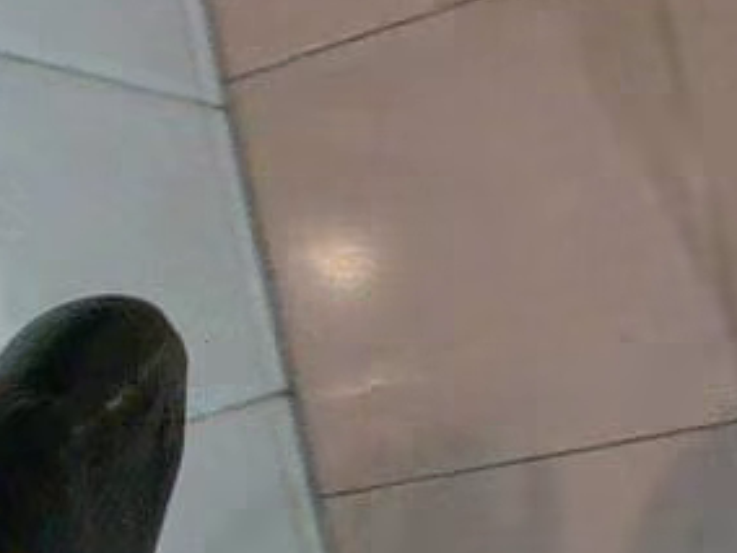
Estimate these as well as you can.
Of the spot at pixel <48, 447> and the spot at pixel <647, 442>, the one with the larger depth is the spot at pixel <647, 442>.
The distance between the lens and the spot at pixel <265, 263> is 0.729 m.
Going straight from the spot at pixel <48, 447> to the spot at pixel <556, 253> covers 0.594 m.
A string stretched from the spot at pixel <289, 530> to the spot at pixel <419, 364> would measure 0.139 m.
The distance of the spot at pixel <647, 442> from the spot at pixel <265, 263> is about 0.280 m.
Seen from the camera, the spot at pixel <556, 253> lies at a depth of 0.652 m.
